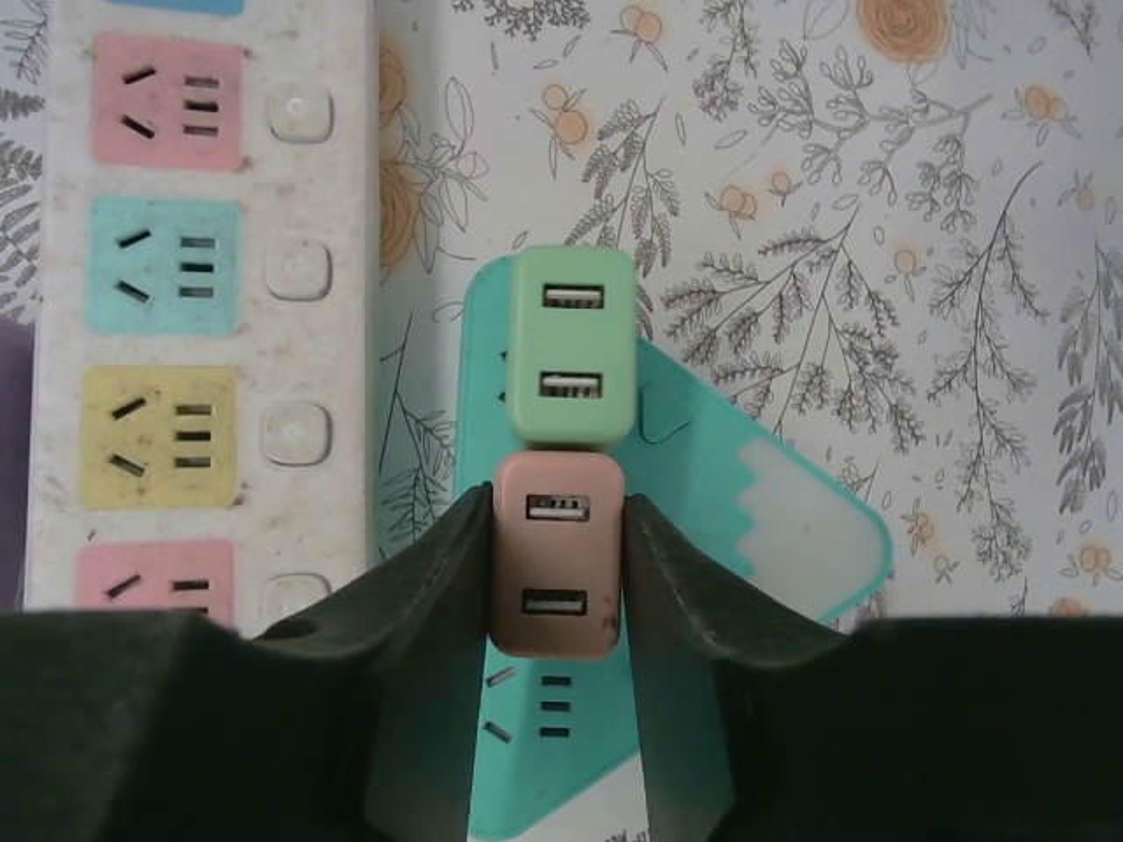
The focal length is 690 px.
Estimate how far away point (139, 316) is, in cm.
16.5
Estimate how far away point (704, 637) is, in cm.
7.1
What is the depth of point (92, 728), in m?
0.031
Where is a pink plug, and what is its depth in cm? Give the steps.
Position in the image: (558, 553)
Edge pixels: (554, 656), (559, 451)
Apparent span = sqrt((559 - 554)^2 + (656 - 451)^2) = 205 px
Physical span ≈ 4.0 cm
Distance from the camera = focal length * physical span / apparent span = 690 * 4.0 / 205 = 13.5 cm
